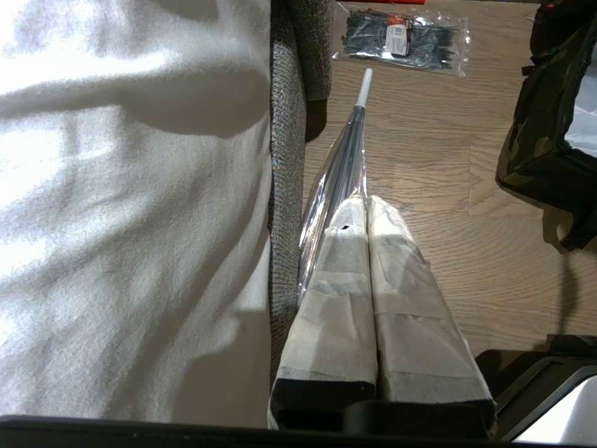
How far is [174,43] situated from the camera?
0.14 m

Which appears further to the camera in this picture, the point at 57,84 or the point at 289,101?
the point at 289,101

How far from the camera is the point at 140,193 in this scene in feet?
0.40

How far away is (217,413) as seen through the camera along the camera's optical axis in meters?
0.18

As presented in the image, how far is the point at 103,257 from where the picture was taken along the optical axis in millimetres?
108

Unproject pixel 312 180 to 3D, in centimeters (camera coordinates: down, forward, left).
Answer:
(-7.0, 65.1, -2.4)

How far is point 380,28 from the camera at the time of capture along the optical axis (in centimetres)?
66.7

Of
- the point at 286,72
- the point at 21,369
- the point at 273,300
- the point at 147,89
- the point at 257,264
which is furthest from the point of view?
the point at 286,72

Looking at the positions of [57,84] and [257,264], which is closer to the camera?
[57,84]

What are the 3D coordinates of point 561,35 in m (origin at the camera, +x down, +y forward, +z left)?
(-0.294, 0.594, -0.409)

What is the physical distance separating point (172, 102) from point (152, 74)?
16mm

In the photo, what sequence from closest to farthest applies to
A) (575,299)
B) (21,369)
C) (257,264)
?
1. (21,369)
2. (257,264)
3. (575,299)

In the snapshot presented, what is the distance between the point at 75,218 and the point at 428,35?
0.70 meters

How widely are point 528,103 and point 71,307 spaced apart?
25.87 inches

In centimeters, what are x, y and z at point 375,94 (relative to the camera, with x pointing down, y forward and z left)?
(-21.4, 66.2, -12.9)

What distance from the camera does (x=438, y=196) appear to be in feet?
2.07

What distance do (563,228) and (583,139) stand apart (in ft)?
0.46

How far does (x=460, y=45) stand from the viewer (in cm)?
65.4

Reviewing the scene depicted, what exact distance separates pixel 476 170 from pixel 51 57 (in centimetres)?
63.5

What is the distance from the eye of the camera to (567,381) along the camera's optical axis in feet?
1.09

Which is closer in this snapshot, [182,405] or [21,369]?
[21,369]

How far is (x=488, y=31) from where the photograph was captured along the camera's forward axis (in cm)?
65.2

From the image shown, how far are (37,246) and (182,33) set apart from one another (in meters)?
0.09
